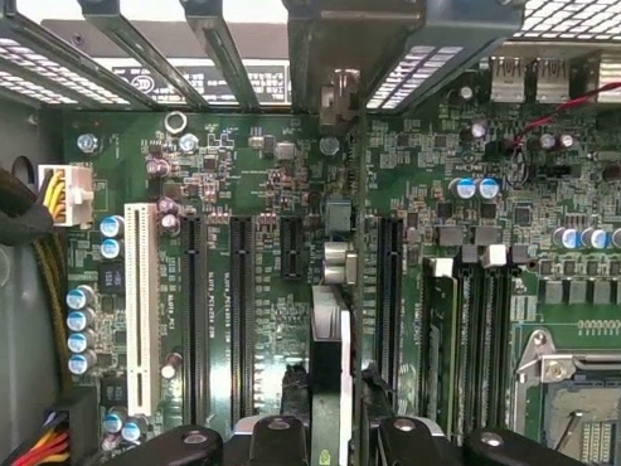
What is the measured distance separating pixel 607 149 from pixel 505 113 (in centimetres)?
4.8

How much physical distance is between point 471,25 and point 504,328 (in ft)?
0.489

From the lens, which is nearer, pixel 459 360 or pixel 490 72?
pixel 490 72

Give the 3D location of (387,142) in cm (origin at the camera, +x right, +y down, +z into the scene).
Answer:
(3.2, -3.8, 20.8)

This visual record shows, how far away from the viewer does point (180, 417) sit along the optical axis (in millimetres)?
212

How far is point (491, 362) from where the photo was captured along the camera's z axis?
0.700 ft

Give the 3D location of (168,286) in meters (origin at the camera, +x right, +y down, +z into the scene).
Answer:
(-0.060, 0.022, 0.208)

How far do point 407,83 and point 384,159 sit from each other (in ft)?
0.196

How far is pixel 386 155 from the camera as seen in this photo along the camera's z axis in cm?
20.8

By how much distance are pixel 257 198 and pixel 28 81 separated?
0.302ft

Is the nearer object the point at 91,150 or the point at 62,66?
the point at 62,66

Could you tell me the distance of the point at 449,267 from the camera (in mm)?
193

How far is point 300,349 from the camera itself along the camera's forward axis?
21.2 centimetres

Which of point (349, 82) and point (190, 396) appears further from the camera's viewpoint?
point (190, 396)

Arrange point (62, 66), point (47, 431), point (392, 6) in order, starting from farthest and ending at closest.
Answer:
1. point (47, 431)
2. point (62, 66)
3. point (392, 6)

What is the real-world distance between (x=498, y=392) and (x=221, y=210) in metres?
0.143

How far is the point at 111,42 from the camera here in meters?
0.118

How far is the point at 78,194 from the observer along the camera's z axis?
0.187 m

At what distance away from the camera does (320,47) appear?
4.67 inches

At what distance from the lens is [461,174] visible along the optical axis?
0.210 metres

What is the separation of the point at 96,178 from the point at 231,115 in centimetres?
6.2

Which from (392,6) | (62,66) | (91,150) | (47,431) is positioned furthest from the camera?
(91,150)

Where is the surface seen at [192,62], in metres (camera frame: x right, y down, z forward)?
(-0.032, -0.047, 0.135)
